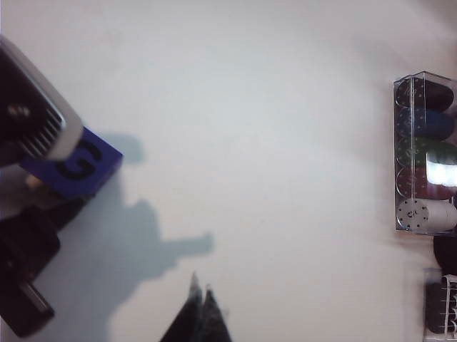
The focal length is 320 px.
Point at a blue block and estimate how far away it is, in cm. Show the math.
Position in the image: (80, 176)
Endpoints: (52, 188), (92, 133)
Span in pixels = √((92 - 52)² + (188 - 133)²) = 68 px
Physical span ≈ 4.9 cm
Depth = focal length · physical span / span in pixels = 320 · 4.9 / 68 = 23.1 cm
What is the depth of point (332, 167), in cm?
40.1
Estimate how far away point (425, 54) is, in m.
0.492
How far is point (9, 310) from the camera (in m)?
0.161
